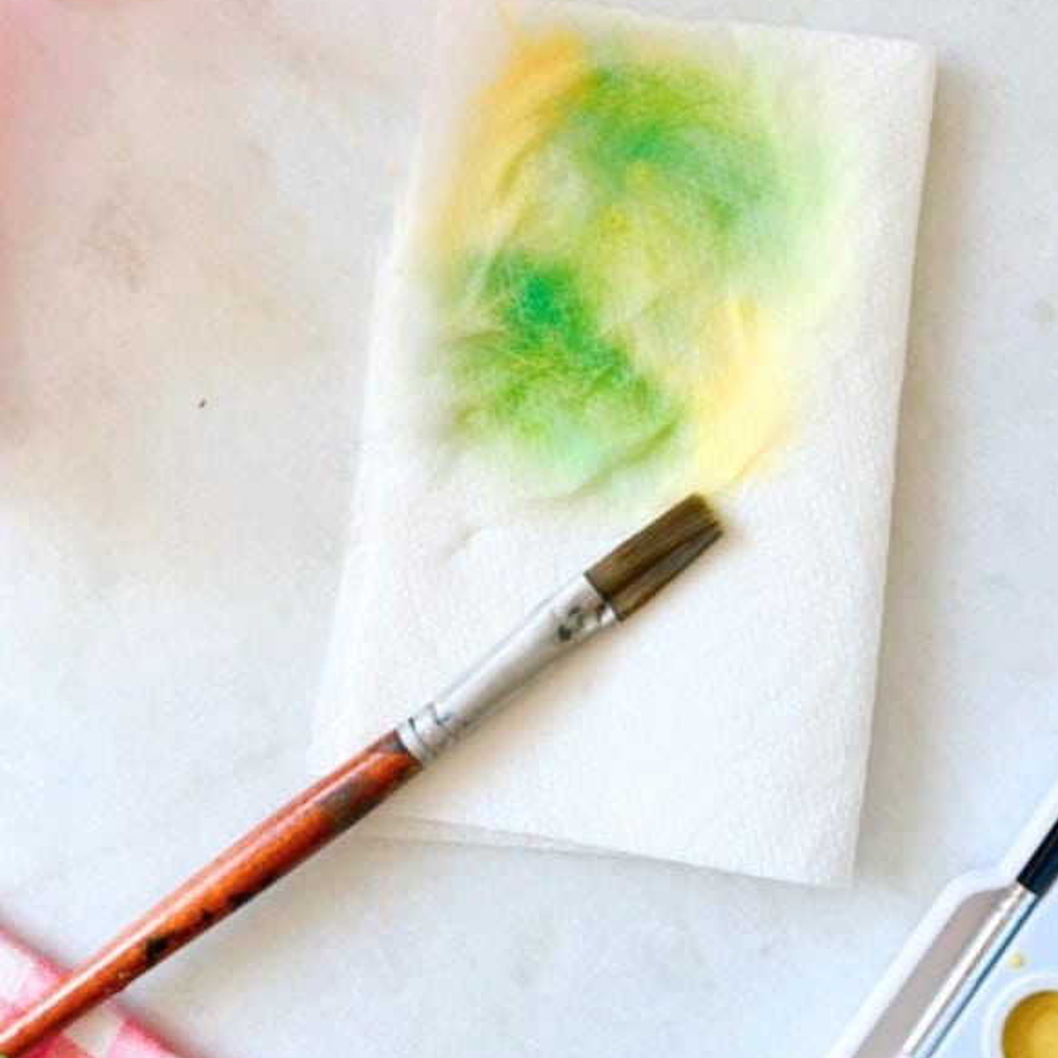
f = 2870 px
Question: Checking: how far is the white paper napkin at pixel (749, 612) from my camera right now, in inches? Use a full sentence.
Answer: The white paper napkin at pixel (749, 612) sits 22.9 in from the camera.

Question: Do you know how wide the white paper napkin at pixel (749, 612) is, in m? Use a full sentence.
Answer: The physical width of the white paper napkin at pixel (749, 612) comes out to 0.108 m.

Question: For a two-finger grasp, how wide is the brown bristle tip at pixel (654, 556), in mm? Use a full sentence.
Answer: The breadth of the brown bristle tip at pixel (654, 556) is about 12 mm.

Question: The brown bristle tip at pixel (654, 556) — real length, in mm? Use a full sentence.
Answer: The length of the brown bristle tip at pixel (654, 556) is about 28 mm.

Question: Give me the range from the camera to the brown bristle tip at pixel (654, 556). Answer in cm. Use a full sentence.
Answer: The brown bristle tip at pixel (654, 556) lies at roughly 57.9 cm from the camera.

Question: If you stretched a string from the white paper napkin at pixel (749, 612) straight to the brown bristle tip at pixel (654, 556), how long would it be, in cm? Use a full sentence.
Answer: From the white paper napkin at pixel (749, 612) to the brown bristle tip at pixel (654, 556) it is 2.2 cm.

